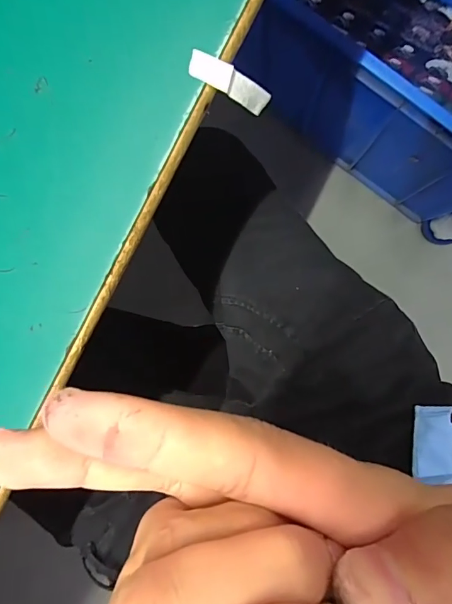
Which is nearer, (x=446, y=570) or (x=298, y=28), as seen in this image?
(x=446, y=570)

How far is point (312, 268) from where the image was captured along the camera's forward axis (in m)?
0.409

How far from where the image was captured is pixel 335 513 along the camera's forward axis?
9.5 centimetres

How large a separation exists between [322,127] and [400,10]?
28.6 cm

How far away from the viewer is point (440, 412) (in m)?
0.339

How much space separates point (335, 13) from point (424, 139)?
13.94 inches

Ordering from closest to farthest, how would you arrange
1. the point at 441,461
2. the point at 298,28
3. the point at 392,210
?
the point at 441,461, the point at 298,28, the point at 392,210

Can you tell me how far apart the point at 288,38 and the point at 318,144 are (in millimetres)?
274

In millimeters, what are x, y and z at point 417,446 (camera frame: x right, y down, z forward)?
(153, 115, 340)

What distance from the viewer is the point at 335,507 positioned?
95 millimetres

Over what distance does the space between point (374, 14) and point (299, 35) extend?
0.325m

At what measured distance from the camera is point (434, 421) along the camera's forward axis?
33.9cm

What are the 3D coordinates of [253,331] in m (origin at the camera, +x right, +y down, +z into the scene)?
(0.027, 0.029, 0.420)

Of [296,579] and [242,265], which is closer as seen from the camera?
[296,579]

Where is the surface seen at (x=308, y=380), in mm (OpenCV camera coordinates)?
(74, 70, 380)

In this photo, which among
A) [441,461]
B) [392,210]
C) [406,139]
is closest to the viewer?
[441,461]

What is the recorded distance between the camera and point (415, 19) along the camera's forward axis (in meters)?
0.863

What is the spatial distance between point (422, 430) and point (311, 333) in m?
0.119

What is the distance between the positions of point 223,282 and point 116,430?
13.79 inches

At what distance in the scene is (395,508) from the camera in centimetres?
9.8

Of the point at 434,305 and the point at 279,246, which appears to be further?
the point at 434,305

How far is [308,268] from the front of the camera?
408mm

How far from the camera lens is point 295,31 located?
0.635 meters
